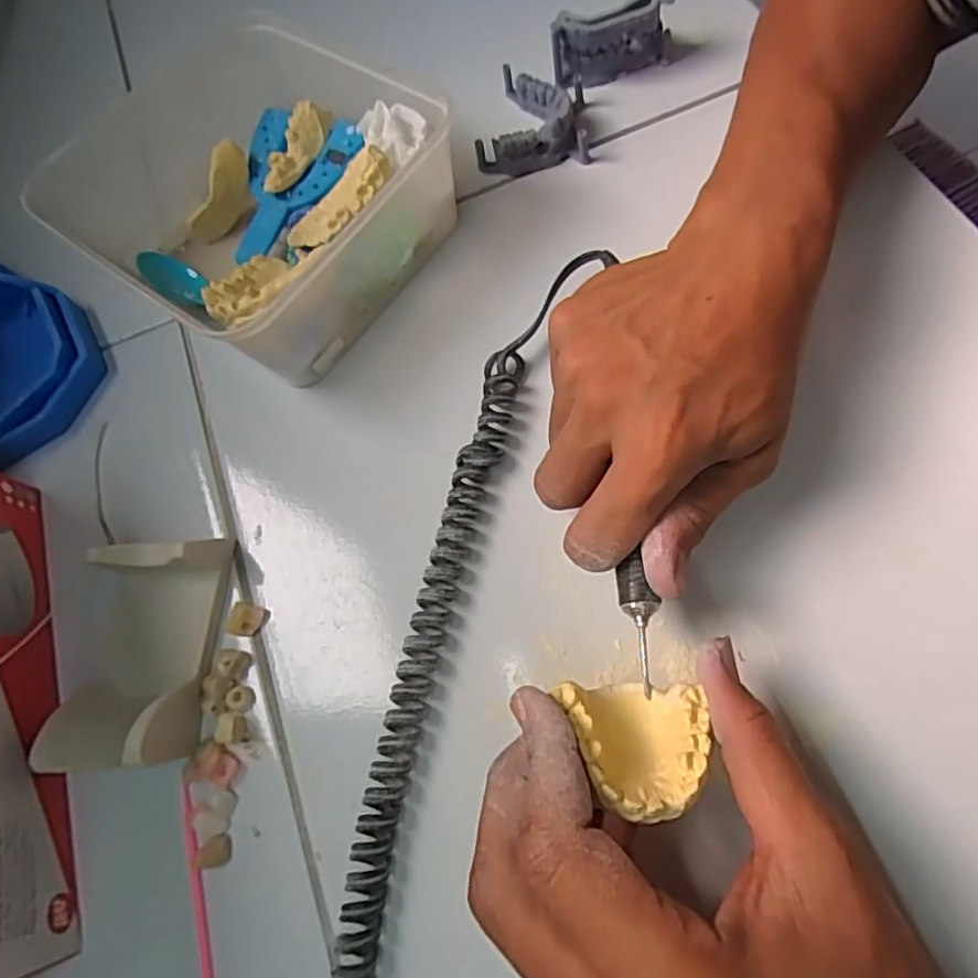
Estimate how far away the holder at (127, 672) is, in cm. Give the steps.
Endpoints: (157, 543), (110, 770)
Actual size ≈ 9.6 cm
Size in pixels = √((157 − 110)² + (770 − 543)²) = 232 px
Focal length ≈ 650 px
Distance from the camera = focal length × actual size / size in pixels = 650 × 9.6 / 232 = 26.9 cm
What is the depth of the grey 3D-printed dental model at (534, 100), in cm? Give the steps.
Endpoints: (474, 143), (589, 143)
Actual size ≈ 6.8 cm
Size in pixels = 589 − 474 = 115 px
Distance from the camera = focal length × actual size / size in pixels = 650 × 6.8 / 115 = 38.4 cm
